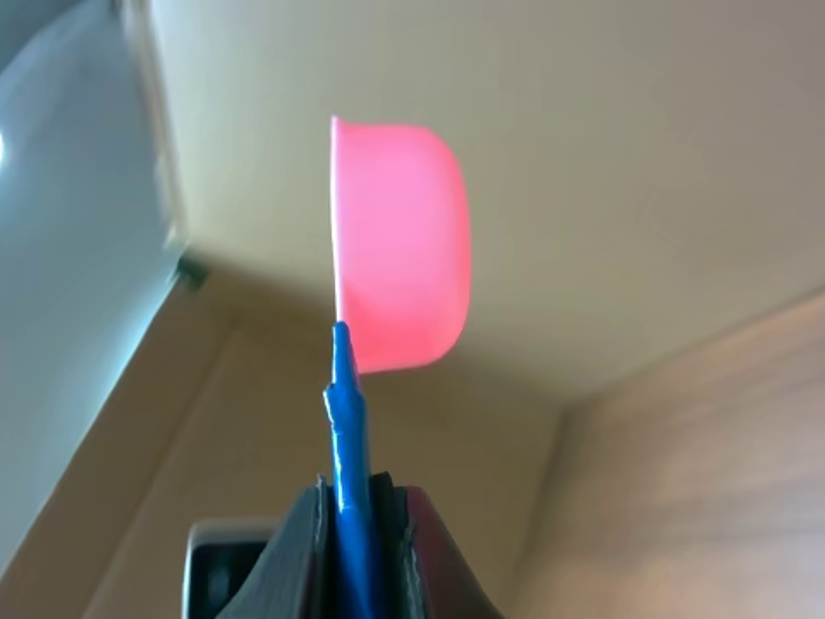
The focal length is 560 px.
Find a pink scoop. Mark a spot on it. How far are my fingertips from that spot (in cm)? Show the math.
Where the fingertips would meet: pixel (365, 513), depth ≈ 9.5 cm
Pink scoop: pixel (397, 186), depth ≈ 13.1 cm
Ahead = object depth - fingertip depth = 13.1 - 9.5 = 3.6 cm
Right of the fingertips ≈ 0.7 cm
Down from the fingertips ≈ -6.4 cm
Total distance = √(ahead² + right² + down²) = √(3.6² + 0.7² + (-6.4)²) = 7.4 cm
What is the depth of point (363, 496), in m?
0.079
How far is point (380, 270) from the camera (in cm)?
12.7
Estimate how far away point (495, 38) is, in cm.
46.3
